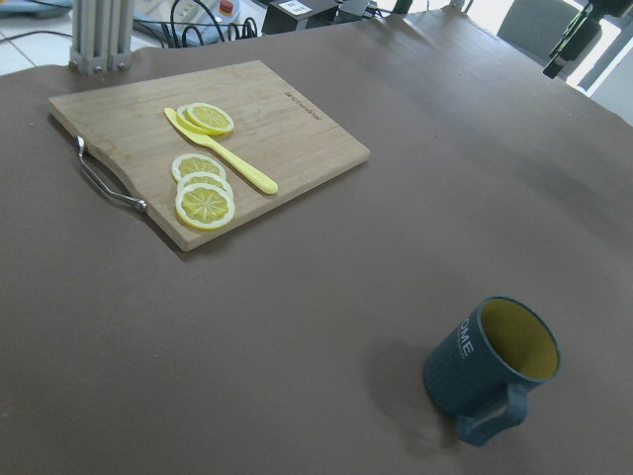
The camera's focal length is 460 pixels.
### Is the width of the cup at x=485, y=343 above 3.5 cm? (Y/N)
Y

### If I'm looking through this camera, how far away is the cup at x=485, y=343? Roughly is fine.
37 cm

### Figure out the length of the cup at x=485, y=343. Roughly is fine.
12 cm

